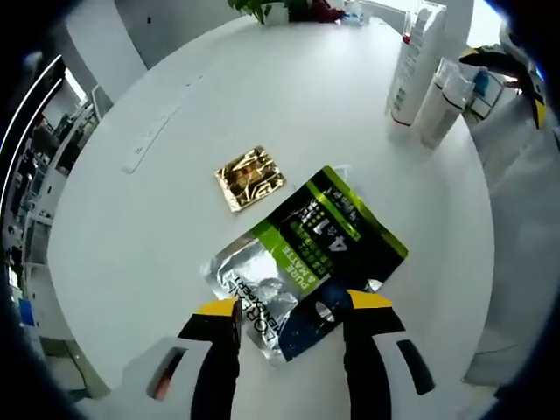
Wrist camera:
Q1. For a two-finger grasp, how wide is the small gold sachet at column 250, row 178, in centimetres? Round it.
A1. 6

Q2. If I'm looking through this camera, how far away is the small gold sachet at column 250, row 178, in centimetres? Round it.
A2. 19

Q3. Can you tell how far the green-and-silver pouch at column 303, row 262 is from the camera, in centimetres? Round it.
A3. 15

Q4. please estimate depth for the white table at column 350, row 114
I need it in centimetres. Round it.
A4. 22

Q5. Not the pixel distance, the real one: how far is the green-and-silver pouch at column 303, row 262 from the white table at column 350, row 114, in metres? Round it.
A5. 0.20

